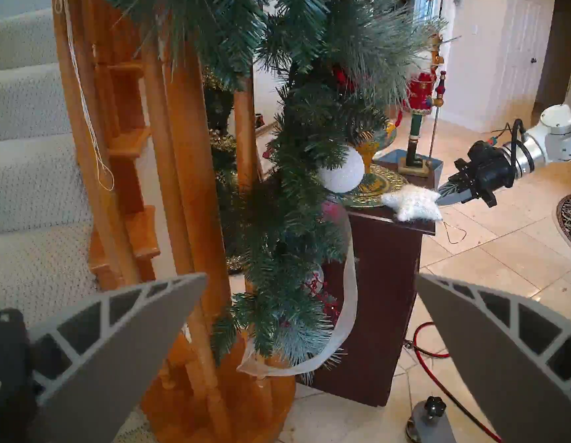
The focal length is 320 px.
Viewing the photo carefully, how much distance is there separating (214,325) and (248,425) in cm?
42.7

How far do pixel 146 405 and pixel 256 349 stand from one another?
0.522 meters

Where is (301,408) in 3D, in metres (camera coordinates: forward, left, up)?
(0.998, -0.045, -0.586)

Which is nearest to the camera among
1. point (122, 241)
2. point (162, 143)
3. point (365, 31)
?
point (365, 31)

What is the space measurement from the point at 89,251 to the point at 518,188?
2.778 metres

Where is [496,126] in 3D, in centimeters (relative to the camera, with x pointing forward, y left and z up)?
(360.4, -262.9, 115.1)

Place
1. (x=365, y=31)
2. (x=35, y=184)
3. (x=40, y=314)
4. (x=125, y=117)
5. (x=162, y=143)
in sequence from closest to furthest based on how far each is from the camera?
(x=365, y=31) < (x=162, y=143) < (x=40, y=314) < (x=35, y=184) < (x=125, y=117)

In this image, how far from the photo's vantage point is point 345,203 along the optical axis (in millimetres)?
688

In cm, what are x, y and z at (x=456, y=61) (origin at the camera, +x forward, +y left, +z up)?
(348.0, -207.7, 192.4)

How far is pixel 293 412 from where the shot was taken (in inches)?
38.95

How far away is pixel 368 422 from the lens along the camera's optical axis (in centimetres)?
94.9

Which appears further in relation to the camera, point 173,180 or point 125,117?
point 125,117

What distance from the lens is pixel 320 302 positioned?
52.8 cm

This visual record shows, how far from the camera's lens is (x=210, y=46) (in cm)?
25.6

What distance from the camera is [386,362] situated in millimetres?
867

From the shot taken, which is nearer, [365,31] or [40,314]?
[365,31]

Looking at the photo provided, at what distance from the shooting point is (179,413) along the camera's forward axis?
0.803m

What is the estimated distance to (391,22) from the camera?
30.0cm

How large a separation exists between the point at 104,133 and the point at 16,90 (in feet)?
2.253

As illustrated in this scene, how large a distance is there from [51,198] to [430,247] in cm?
166.5

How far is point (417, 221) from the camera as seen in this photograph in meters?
0.634

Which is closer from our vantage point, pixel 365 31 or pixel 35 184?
pixel 365 31

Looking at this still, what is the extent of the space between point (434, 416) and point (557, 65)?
569.3cm
